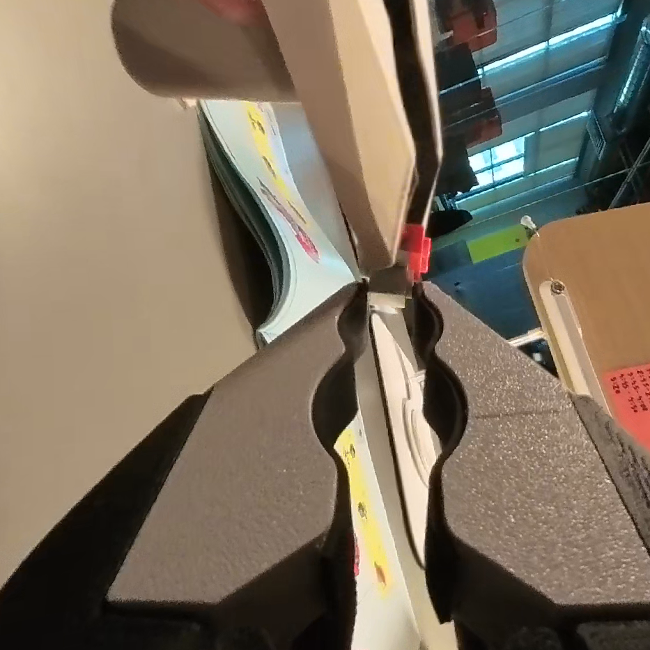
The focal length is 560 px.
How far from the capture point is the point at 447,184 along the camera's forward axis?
3947mm

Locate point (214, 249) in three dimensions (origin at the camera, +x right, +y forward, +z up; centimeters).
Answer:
(-4.7, 25.8, 3.3)

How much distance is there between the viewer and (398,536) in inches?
14.96

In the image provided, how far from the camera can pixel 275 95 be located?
119 millimetres

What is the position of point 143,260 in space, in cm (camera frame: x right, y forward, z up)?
(-6.1, 20.3, 2.2)

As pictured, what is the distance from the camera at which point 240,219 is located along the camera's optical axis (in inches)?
11.68

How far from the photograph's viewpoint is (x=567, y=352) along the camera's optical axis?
456 millimetres

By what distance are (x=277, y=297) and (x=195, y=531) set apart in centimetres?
19.5

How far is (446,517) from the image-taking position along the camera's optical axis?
7.2cm

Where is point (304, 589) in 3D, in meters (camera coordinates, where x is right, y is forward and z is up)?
(-0.002, 0.070, -0.033)

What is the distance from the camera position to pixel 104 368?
16.7cm

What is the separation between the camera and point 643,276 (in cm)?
48.6

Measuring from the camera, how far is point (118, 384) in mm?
170
